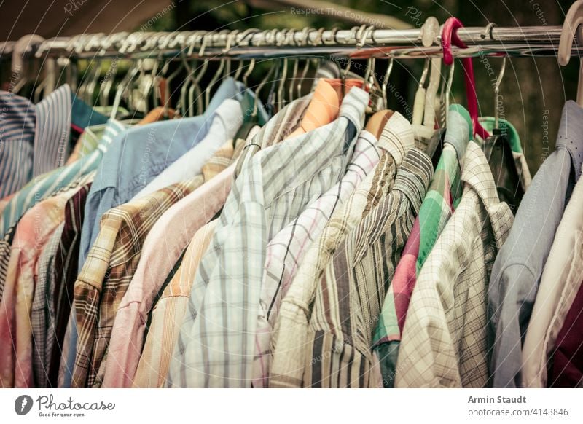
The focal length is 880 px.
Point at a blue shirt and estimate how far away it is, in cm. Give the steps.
Pixel: (144, 161)
Opposite edges: (79, 253), (233, 79)
Span in the image = sqrt((233 - 79)**2 + (253 - 79)**2) = 232 px
True span ~ 35.1 cm
Depth = focal length * true span / span in the image = 880 * 35.1 / 232 = 133.1 cm
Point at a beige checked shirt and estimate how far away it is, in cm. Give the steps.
Pixel: (321, 256)
Opposite edges: (269, 385), (402, 120)
Span in the image = sqrt((402 - 269)**2 + (385 - 120)**2) = 297 px
True span ~ 38.0 cm
Depth = focal length * true span / span in the image = 880 * 38.0 / 297 = 112.6 cm
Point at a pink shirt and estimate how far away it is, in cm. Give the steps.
Pixel: (157, 273)
Opposite edges: (103, 385), (229, 166)
Span in the image = sqrt((229 - 103)**2 + (385 - 166)**2) = 253 px
True span ~ 34.2 cm
Depth = focal length * true span / span in the image = 880 * 34.2 / 253 = 119.0 cm
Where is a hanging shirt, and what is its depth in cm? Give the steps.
Pixel: (247, 245)
Opposite edges: (184, 385), (354, 88)
Span in the image = sqrt((354 - 184)**2 + (385 - 88)**2) = 342 px
True span ~ 44.5 cm
Depth = focal length * true span / span in the image = 880 * 44.5 / 342 = 114.5 cm
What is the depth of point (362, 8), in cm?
141.3
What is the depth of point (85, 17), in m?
1.411
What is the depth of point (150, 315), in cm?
120.2
